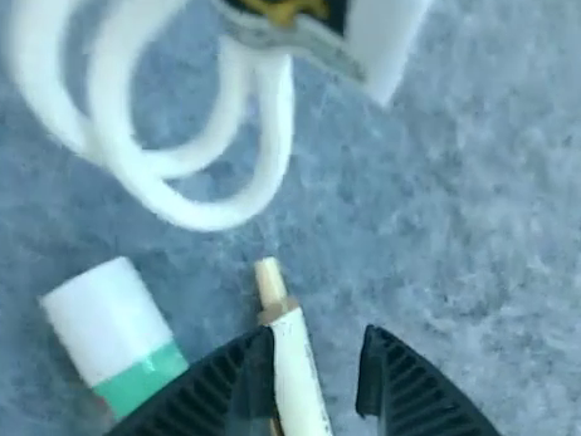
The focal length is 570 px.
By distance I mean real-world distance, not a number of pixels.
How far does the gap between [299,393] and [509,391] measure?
57 mm

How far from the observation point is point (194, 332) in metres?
0.138

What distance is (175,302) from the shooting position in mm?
138

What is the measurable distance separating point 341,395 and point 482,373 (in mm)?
37

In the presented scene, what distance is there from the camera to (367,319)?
0.465 feet

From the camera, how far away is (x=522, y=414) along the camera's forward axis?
14.4 centimetres

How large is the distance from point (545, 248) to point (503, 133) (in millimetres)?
32

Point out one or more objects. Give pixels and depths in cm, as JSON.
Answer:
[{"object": "cream pen", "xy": [303, 416], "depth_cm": 13.0}, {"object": "table", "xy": [555, 185], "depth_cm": 15.0}]

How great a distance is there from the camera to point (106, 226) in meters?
0.139

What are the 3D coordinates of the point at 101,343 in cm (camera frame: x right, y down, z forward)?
(-3.9, 2.6, 11.9)

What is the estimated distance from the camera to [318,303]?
0.463ft

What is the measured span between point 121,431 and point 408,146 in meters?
0.096

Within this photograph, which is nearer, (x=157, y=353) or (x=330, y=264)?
(x=157, y=353)

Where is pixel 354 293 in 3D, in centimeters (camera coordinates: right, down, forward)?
(1.6, 1.9, 14.2)

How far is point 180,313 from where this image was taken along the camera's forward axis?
0.138 metres

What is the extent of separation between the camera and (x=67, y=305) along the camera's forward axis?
0.393 ft

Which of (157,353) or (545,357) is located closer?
(157,353)
